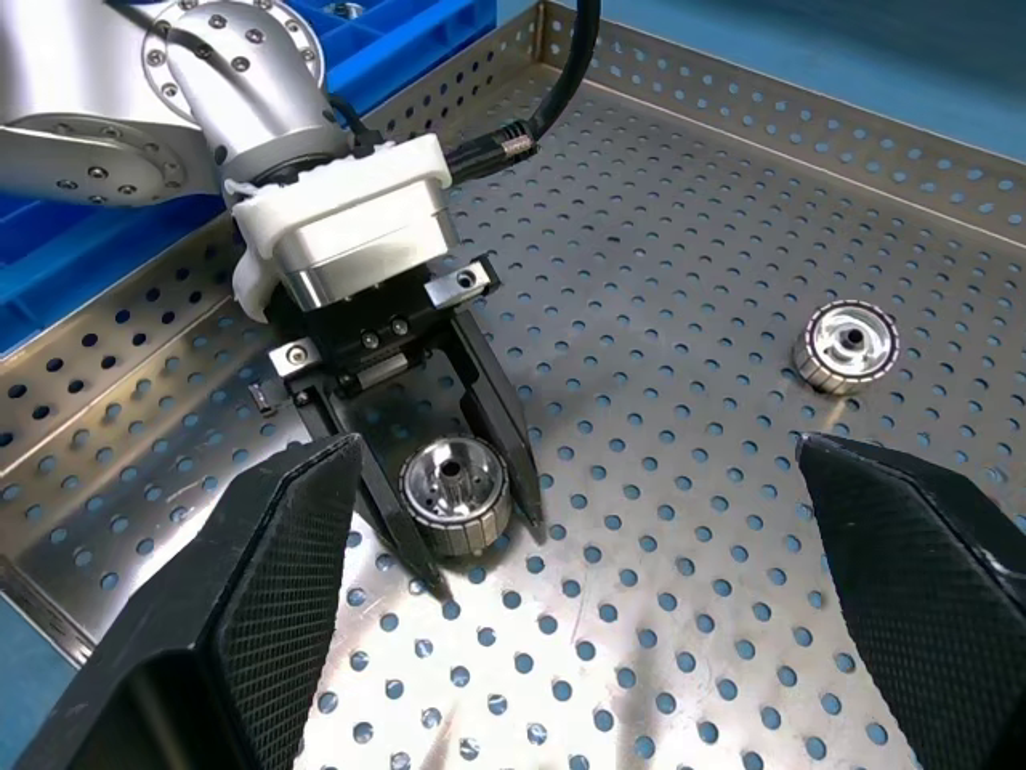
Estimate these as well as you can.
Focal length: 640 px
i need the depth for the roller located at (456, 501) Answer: approximately 8.2 inches
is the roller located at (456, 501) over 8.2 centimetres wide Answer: no
